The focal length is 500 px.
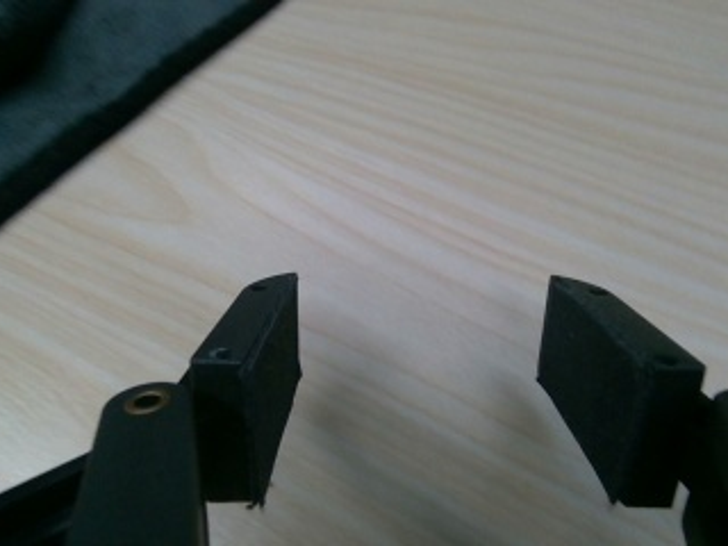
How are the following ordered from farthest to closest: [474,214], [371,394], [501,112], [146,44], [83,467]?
1. [146,44]
2. [501,112]
3. [474,214]
4. [371,394]
5. [83,467]

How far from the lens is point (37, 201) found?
0.151 m

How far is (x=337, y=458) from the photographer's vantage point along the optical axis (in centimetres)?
10.9

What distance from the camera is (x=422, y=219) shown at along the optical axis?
0.462ft

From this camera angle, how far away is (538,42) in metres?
0.180

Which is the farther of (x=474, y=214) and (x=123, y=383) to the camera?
(x=474, y=214)

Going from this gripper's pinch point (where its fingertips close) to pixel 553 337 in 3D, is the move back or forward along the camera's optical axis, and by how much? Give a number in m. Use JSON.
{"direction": "back", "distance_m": 0.023}

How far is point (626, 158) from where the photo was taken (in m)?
0.150

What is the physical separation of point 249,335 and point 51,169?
4.90 inches

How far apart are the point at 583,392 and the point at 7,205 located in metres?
0.163

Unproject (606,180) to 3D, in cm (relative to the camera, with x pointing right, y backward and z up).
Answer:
(7.2, -14.6, 2.7)

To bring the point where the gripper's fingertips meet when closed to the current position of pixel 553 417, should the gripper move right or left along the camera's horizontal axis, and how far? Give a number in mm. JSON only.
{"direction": "right", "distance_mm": 32}

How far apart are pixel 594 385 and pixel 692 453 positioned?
15 mm

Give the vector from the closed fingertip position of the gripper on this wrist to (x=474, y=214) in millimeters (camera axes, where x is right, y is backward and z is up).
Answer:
(21, -29, 23)

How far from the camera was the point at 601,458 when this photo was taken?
0.074 m

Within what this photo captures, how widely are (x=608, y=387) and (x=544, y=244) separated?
0.069 metres

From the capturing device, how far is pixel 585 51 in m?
0.177

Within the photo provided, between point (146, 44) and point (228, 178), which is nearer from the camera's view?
point (228, 178)

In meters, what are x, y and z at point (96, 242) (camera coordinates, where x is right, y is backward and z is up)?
(-0.076, -0.142, 0.009)

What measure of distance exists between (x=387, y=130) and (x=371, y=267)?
0.052 metres

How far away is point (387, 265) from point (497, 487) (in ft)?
0.198

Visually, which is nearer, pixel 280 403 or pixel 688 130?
pixel 280 403

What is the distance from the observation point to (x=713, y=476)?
6.1 cm

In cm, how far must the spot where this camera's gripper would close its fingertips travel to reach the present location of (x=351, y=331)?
2.0

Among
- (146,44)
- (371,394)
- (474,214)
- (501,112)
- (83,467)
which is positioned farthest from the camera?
(146,44)

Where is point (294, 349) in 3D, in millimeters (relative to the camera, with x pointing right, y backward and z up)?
(-13, -90, -14)

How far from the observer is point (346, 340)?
123mm
